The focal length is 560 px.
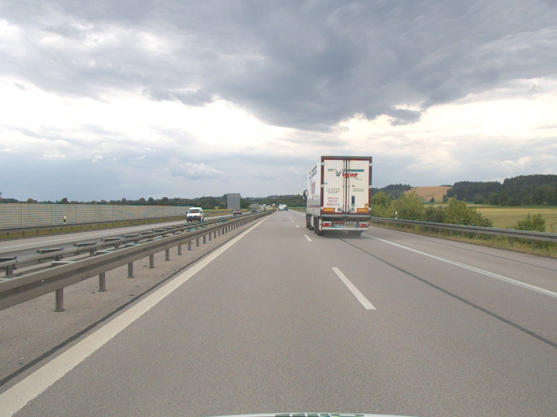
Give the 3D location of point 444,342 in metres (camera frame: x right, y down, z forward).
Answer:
(1.90, 1.46, 6.38)

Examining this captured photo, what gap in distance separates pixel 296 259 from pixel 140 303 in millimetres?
8053

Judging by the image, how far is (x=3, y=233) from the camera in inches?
1484

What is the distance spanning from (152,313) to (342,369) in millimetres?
3637

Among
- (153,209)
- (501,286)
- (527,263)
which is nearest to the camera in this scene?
(501,286)

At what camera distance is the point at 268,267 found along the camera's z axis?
47.1 feet

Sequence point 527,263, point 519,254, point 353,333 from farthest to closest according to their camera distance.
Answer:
point 519,254, point 527,263, point 353,333

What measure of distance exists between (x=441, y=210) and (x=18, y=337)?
33.5m

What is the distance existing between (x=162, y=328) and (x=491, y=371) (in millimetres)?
3890

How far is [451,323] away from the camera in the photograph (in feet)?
24.3

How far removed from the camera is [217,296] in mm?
9606

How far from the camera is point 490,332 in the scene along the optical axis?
694 cm

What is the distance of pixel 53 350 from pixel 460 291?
23.5ft

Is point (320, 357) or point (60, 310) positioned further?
point (60, 310)

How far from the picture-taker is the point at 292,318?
790 cm

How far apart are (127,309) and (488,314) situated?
207 inches

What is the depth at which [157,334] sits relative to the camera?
6753mm

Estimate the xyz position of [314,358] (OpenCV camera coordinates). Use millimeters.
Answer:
(370, 1455, 5723)

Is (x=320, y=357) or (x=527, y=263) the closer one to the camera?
(x=320, y=357)

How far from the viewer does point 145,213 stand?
245 ft

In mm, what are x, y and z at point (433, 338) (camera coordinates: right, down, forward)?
(1804, 1447, 6498)

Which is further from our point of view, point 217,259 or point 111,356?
point 217,259

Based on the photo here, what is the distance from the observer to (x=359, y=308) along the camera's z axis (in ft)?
28.0
